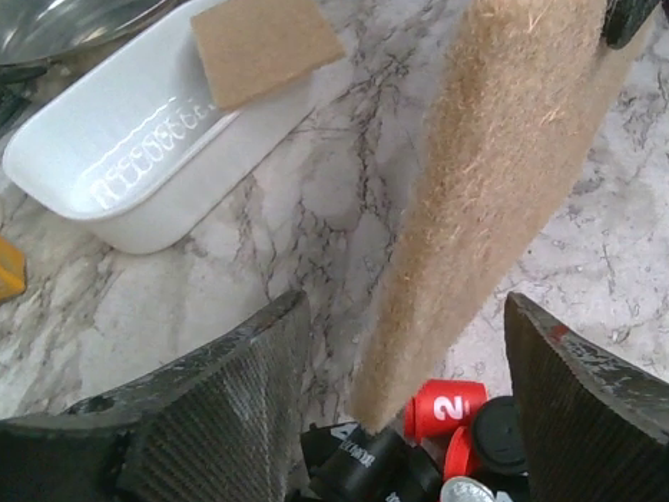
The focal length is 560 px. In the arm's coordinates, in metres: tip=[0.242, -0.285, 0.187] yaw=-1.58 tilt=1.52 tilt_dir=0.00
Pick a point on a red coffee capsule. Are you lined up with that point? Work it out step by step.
Red coffee capsule: pixel (444, 405)
Spot straight below the gripper: (451, 457)
Error right in the picture ~ -0.002 m
Error up in the picture ~ 0.028 m
Picture right, in the arm's axes = (cos(yaw), sin(yaw)) = (cos(-1.58), sin(-1.58)) = (-0.009, -1.000)
Picture up, in the arm's axes = (-sin(yaw), cos(yaw)) = (1.000, -0.009)
Move = error right * picture right + error up * picture up = -0.002 * (-0.009, -1.000) + 0.028 * (1.000, -0.009) = (0.028, 0.002) m
New position = tip + move = (0.242, -0.285) + (0.028, 0.002) = (0.270, -0.283) m
Length of the move = sqrt(0.028**2 + 0.002**2) = 0.028 m
Lined up (within 0.02 m)? 0.028 >= 0.02, so no
